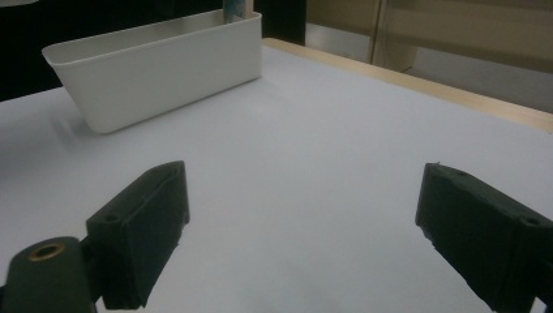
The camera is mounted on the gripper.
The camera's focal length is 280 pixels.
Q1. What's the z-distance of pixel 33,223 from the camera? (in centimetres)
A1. about 24.9cm

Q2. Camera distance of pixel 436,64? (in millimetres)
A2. about 2187mm

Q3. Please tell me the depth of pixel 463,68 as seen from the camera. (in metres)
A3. about 2.104m

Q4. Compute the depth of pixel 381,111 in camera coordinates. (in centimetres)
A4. about 37.0cm

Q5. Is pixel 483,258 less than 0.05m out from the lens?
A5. nope

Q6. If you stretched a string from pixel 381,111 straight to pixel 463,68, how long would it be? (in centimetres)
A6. about 222.7cm

